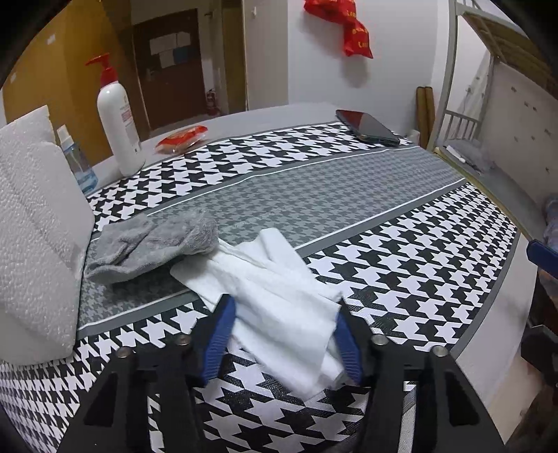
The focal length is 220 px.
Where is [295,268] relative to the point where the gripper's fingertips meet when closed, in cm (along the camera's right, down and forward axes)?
(1.0, -1.8, 0.9)

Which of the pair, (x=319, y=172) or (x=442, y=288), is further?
(x=319, y=172)

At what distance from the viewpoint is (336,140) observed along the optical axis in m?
0.291

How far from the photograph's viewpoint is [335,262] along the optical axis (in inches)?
5.81

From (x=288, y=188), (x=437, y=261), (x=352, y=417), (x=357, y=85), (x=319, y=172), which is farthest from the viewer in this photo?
(x=357, y=85)

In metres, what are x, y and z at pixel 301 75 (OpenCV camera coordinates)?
(0.126, -0.994, 0.991)

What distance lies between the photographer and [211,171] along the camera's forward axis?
0.773 feet

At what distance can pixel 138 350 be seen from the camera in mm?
103

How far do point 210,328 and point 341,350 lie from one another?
0.197 ft

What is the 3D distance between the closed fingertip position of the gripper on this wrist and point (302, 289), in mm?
22

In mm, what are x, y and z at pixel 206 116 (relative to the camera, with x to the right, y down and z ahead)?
(-1201, -2065, 2919)

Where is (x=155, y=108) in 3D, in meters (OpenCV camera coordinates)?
(-2.043, -2.178, 2.545)

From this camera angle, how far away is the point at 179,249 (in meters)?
0.120

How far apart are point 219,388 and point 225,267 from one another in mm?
75

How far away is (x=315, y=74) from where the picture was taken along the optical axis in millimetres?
1007

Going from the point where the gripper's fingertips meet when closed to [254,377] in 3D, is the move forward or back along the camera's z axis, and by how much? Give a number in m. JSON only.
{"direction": "back", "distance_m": 0.032}

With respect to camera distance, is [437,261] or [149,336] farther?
[437,261]

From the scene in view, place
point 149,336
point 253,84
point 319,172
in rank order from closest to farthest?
point 149,336 → point 319,172 → point 253,84

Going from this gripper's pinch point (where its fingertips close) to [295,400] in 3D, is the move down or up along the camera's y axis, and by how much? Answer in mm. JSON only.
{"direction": "down", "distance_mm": 48}

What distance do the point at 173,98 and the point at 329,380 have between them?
3888 millimetres

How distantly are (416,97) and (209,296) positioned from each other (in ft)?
7.560

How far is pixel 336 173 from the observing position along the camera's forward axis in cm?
22.7

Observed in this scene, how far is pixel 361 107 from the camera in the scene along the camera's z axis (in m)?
1.301

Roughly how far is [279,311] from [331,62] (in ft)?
4.867

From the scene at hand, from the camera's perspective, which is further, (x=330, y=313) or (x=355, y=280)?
(x=355, y=280)

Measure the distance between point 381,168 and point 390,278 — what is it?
0.540ft

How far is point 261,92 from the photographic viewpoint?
53.82 inches
